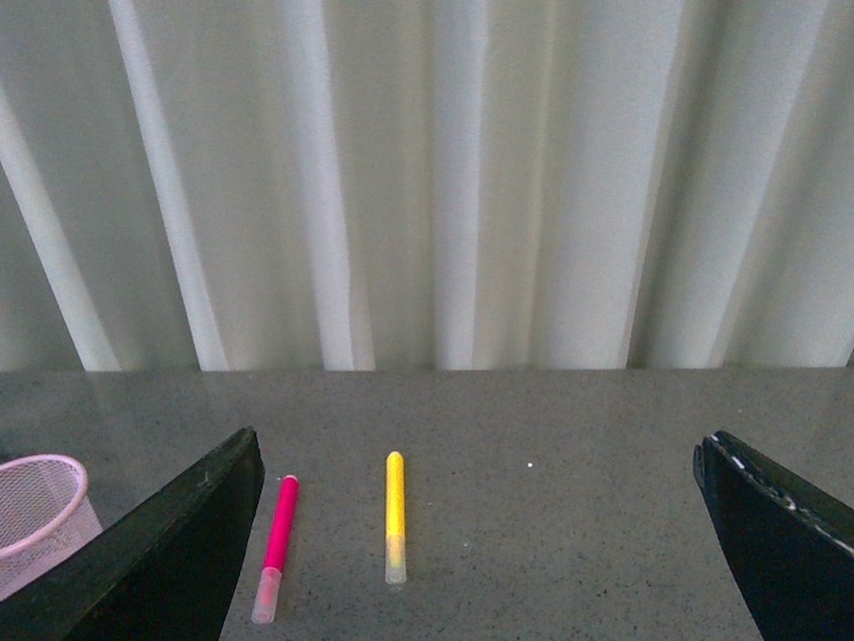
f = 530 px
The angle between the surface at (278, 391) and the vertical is 90°.
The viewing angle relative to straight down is 63°.
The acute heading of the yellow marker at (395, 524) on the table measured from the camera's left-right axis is 88°.
